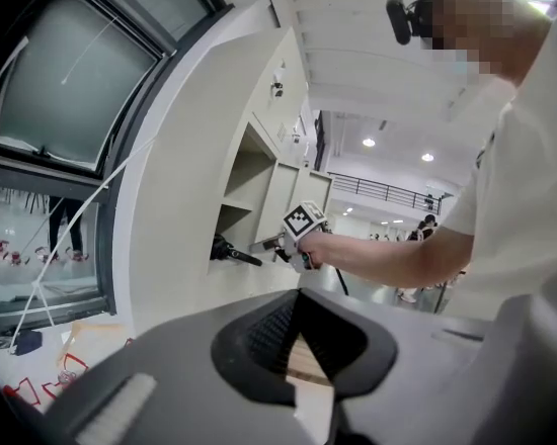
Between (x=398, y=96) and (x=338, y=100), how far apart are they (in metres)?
0.75

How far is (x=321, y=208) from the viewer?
2.039 feet

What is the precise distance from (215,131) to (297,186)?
359 millimetres

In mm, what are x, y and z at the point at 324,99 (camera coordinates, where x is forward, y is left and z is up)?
(1512, -543, 1525)

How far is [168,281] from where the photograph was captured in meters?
0.37

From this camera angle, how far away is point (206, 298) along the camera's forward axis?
0.38 metres

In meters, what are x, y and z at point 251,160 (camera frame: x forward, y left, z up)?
(0.645, 0.122, 0.275)

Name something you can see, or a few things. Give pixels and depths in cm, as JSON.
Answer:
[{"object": "umbrella", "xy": [233, 254], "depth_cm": 51.8}]

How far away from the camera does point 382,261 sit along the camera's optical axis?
25.8cm

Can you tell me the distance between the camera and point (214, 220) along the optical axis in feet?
1.16

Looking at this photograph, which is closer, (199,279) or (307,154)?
(199,279)

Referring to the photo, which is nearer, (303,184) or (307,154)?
(303,184)

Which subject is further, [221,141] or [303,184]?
[303,184]

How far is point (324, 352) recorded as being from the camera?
76 mm

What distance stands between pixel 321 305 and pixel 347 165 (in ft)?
19.47

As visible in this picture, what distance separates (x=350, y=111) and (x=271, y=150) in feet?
5.62

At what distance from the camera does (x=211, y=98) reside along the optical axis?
1.241ft

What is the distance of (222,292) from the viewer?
0.45 metres
